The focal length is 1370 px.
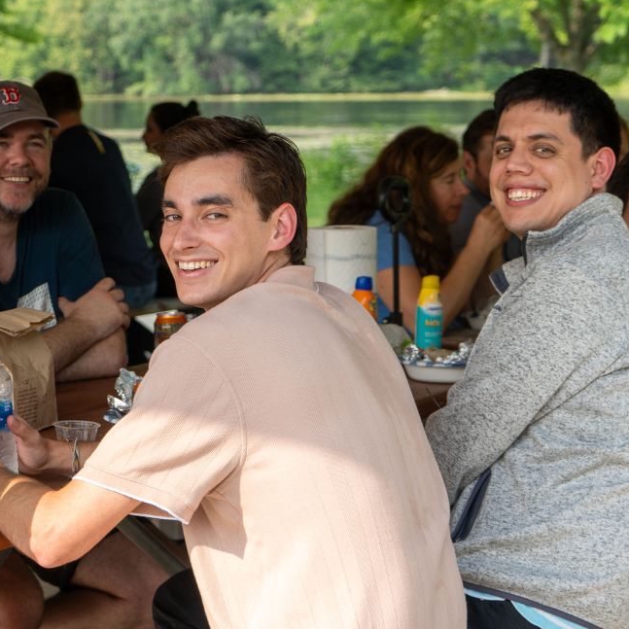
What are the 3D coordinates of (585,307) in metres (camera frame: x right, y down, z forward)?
(0.46, -0.01, 2.30)

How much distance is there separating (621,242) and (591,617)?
0.65 m

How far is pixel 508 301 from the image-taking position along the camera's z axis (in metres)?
2.42

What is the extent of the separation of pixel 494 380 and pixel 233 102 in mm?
32160

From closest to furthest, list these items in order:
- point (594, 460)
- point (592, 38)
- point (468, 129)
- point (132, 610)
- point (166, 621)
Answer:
point (594, 460) < point (166, 621) < point (132, 610) < point (468, 129) < point (592, 38)

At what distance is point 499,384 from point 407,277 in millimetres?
1909

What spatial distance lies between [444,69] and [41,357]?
29.8 meters

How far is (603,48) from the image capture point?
24.1m

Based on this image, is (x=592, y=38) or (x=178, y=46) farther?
(x=178, y=46)

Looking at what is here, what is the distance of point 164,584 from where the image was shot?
2855 millimetres

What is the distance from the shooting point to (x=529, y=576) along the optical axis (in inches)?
90.6

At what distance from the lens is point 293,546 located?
181cm

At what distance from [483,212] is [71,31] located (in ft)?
111

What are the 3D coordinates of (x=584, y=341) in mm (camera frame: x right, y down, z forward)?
(450, 45, 2285)

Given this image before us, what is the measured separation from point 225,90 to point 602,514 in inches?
1344

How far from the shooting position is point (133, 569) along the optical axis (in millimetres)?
3461

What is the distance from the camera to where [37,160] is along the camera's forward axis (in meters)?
3.51

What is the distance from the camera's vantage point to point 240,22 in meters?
35.2

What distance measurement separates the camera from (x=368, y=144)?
25.9 metres

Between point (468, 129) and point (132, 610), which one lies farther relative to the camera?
point (468, 129)

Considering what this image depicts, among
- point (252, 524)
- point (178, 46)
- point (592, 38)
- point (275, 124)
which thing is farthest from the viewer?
point (178, 46)

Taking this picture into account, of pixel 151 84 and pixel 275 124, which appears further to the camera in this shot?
pixel 151 84

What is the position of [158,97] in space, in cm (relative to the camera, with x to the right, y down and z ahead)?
(-408, -568, 3582)
